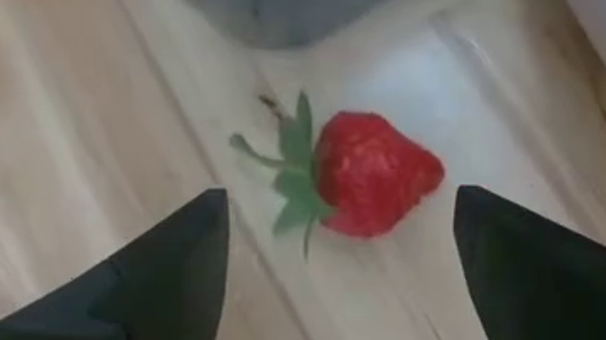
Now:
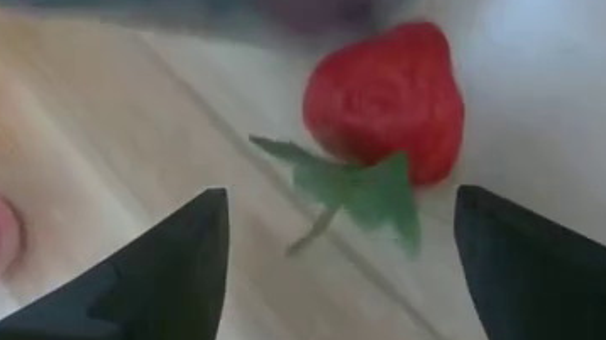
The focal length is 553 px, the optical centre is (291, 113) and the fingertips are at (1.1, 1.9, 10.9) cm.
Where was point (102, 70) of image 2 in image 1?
[73, 1]
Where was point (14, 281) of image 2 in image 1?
out of view
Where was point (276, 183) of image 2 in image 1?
[195, 143]
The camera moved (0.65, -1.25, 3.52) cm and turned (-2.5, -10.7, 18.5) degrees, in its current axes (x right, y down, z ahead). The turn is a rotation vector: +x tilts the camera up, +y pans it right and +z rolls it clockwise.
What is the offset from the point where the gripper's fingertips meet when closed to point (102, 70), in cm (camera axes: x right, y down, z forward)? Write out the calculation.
Match in image 1: (73, 1)
Lens distortion: small
With the camera's turn undone = (73, 1) rotated by (2.5, 10.7, -18.5) degrees = (156, 39)
Disparity in x = 156 - 102 = 54 px
Pixels from centre = 156 - 291 = -135 px
Depth = (focal length · move right - pixels from centre · move ahead) / disparity = (553 · 0.65 - (-135) · 3.52) / 54 = (359.45 - (-475.2)) / 54 = 834.65 / 54 = 15.5 cm
Right of the camera = (x - centre x) · depth / focal length = (102 - 291) · 15.5 / 553 = -5.3 cm
Down from the camera = (y - centre y) · depth / focal length = (70 - 113) · 15.5 / 553 = -1.2 cm
From the fingertips = (right, down, depth) - fingertips = (-5.3, -1.2, 15.5) - (1.1, 1.9, 10.9) = (-6.4, -3.1, 4.6) cm
Between the fingers? no
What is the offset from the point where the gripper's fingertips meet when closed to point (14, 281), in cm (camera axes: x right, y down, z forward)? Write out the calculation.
Match in image 1: out of view, so can't triangulate
Estimated depth ≈ 15.3 cm
Right of the camera = (x - centre x) · depth / focal length = (14 - 291) · 15.3 / 553 = -7.7 cm
Down from the camera = (y - centre y) · depth / focal length = (281 - 113) · 15.3 / 553 = 4.6 cm
From the fingertips = (right, down, depth) - fingertips = (-7.7, 4.6, 15.3) - (1.1, 1.9, 10.9) = (-8.8, 2.7, 4.4) cm
Between the fingers? no
